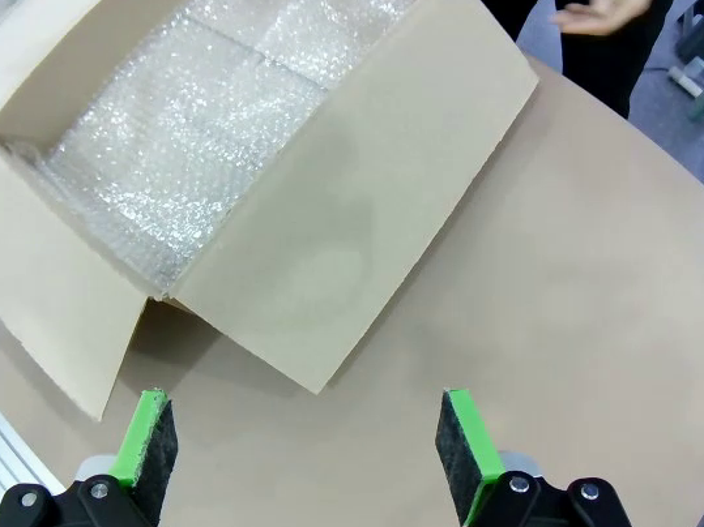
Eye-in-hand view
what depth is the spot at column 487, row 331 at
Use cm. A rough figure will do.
36 cm.

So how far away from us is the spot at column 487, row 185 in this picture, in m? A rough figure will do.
0.39 m.

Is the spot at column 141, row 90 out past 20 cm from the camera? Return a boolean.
True

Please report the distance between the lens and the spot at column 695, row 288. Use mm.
363 mm.

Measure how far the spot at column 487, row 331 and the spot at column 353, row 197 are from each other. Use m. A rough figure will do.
0.15 m.

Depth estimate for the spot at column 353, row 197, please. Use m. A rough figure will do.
0.30 m.

